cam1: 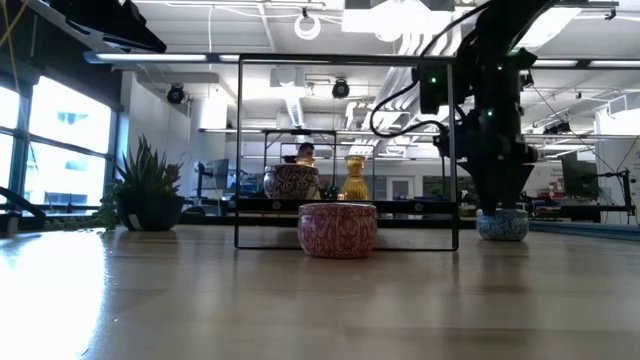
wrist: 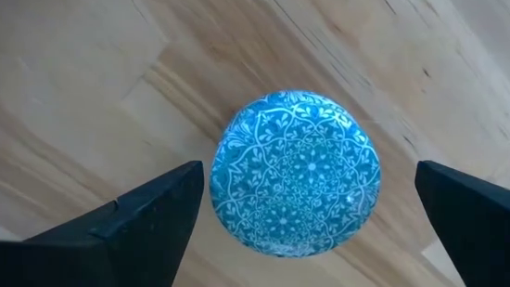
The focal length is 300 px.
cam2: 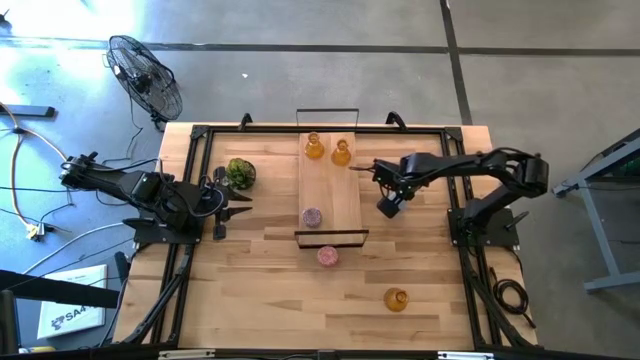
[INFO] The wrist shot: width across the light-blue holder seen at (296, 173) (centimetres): 6.1
